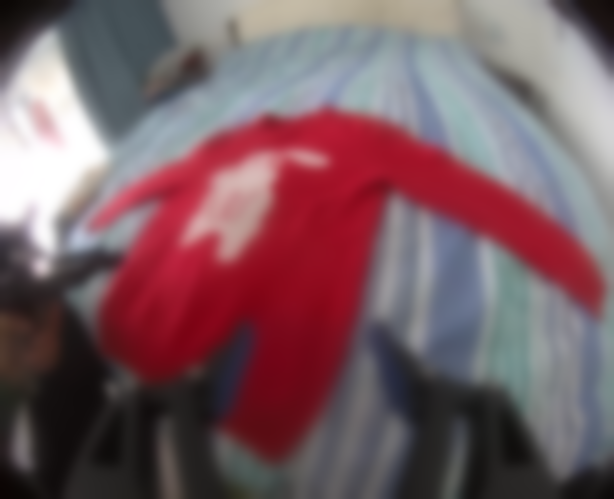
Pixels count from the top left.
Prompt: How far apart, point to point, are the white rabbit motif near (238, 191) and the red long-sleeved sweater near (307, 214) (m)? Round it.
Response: 0.12

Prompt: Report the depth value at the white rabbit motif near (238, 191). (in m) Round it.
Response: 0.31

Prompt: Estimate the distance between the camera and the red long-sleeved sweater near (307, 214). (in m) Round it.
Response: 0.25

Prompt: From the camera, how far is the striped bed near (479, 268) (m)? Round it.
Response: 0.18

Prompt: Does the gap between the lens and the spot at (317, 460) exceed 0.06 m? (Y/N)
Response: Y

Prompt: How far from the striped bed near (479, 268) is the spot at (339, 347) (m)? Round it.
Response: 0.15

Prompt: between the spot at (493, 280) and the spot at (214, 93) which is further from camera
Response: spot at (214, 93)

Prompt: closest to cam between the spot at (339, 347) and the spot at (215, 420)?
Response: spot at (215, 420)

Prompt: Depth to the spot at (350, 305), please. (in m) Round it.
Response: 0.19

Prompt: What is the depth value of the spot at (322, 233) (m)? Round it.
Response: 0.24

